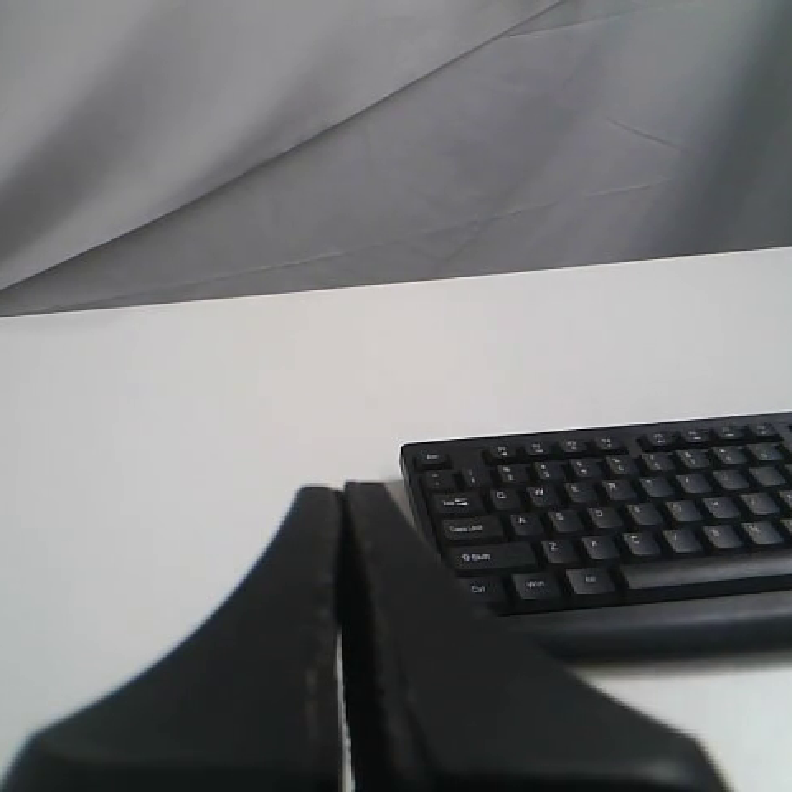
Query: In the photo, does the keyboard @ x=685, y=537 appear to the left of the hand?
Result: nope
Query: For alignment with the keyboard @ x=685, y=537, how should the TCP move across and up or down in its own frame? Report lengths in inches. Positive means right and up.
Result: [5.9, -5.0]
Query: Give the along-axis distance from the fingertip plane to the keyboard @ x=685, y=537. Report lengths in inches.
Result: 8.1
